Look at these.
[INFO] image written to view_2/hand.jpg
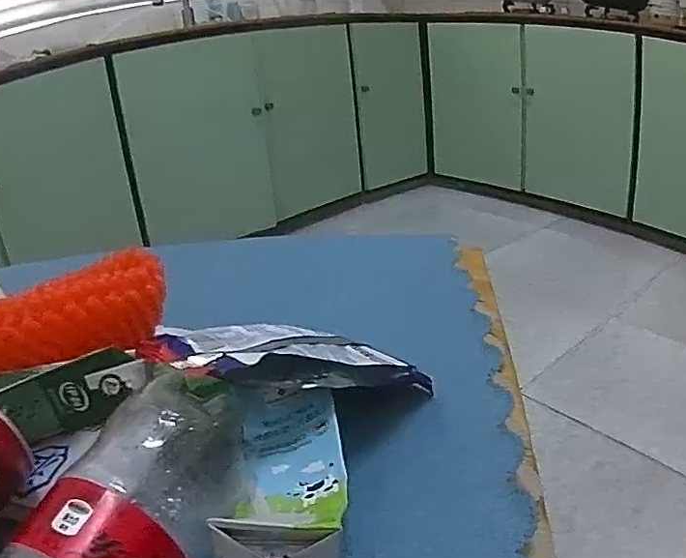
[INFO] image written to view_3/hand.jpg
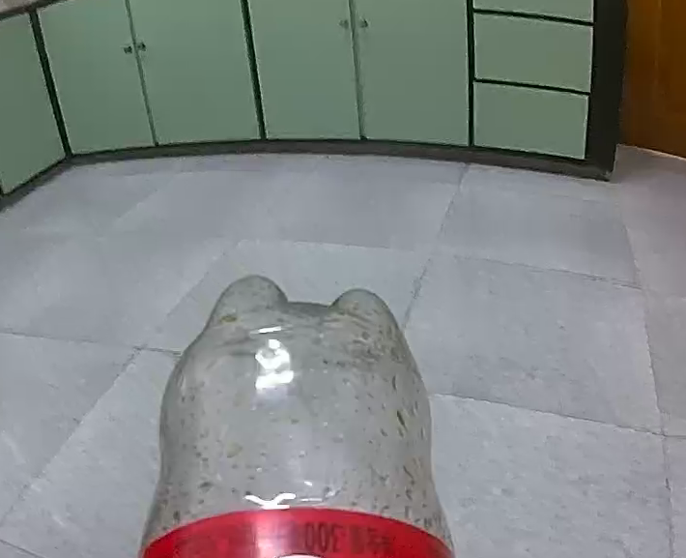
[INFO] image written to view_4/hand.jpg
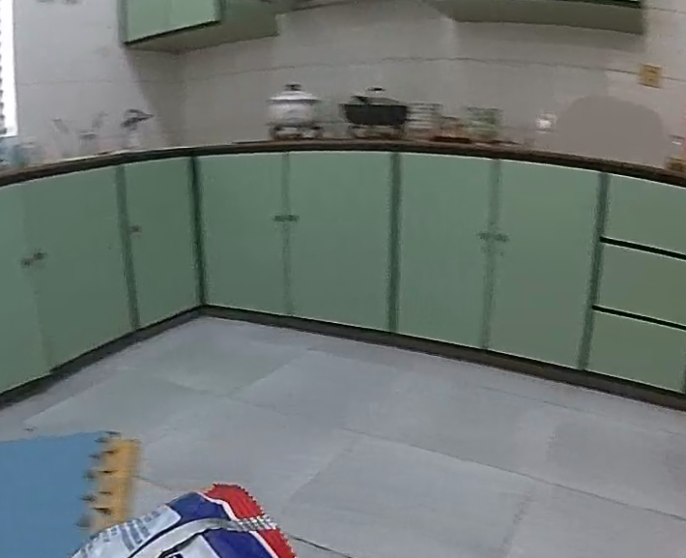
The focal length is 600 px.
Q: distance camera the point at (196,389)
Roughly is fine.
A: 193 centimeters
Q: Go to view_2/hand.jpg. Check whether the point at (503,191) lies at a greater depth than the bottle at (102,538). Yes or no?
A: yes
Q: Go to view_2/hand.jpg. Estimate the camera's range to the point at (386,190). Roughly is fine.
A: 253 centimeters
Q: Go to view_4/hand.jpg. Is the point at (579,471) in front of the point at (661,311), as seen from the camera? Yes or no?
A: yes
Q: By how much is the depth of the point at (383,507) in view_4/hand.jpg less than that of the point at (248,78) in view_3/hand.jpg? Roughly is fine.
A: 76 centimeters
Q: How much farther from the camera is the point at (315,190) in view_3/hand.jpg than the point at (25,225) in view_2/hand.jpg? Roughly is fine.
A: 30 centimeters
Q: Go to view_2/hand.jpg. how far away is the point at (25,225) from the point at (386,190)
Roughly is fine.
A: 149 centimeters
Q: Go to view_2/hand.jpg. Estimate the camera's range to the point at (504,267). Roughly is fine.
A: 180 centimeters
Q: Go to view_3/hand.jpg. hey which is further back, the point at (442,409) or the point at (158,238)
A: the point at (158,238)
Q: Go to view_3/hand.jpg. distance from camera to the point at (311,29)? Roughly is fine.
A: 188 centimeters
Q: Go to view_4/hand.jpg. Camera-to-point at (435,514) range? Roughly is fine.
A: 125 centimeters
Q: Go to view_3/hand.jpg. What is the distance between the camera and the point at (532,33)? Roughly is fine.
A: 168 centimeters
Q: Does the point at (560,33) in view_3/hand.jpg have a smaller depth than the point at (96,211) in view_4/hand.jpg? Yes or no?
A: yes
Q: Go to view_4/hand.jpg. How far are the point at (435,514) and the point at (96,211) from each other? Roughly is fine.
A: 164 centimeters
